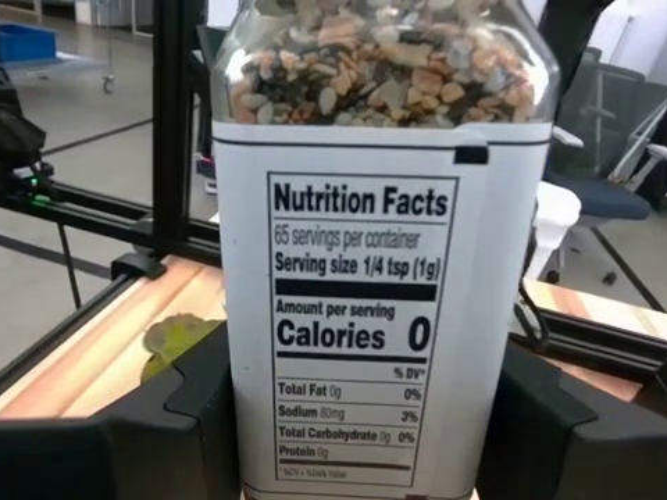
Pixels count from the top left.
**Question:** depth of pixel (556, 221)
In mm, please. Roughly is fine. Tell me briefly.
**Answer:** Estimated at 1509 millimetres.

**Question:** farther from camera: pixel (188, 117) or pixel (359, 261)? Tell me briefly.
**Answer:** Pixel (188, 117) is farther.

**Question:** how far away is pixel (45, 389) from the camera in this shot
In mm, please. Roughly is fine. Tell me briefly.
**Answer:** Estimated at 340 millimetres.

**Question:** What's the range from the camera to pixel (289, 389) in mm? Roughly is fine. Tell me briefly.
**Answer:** About 69 millimetres.

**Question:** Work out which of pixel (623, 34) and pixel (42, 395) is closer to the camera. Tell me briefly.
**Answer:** It's pixel (42, 395).

